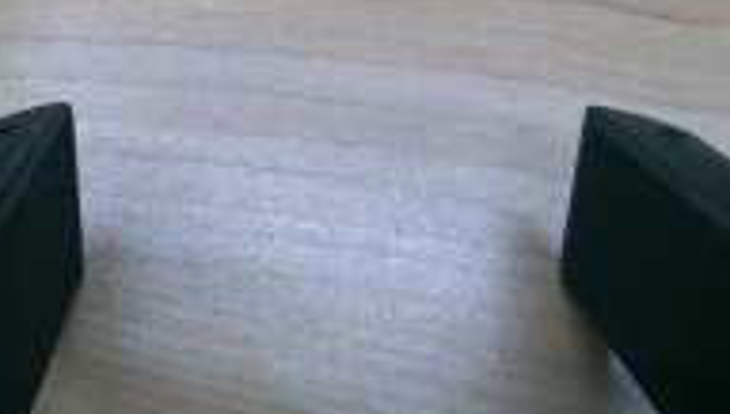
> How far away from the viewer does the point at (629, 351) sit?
Around 85 mm
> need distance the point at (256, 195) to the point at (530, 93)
Around 42 mm
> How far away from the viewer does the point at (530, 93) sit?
Around 122 mm
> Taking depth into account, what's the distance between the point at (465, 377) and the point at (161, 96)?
Around 56 mm
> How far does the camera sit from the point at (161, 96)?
Around 115 mm
